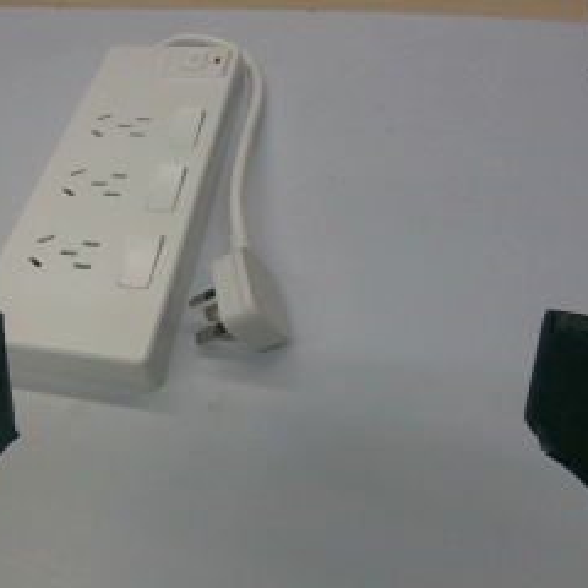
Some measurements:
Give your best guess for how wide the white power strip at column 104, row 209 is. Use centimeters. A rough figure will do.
About 9 centimeters.
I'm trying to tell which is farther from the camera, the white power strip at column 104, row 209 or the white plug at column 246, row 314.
The white power strip, I'd say.
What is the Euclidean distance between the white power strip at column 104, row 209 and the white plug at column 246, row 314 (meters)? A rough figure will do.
approx 0.10 meters
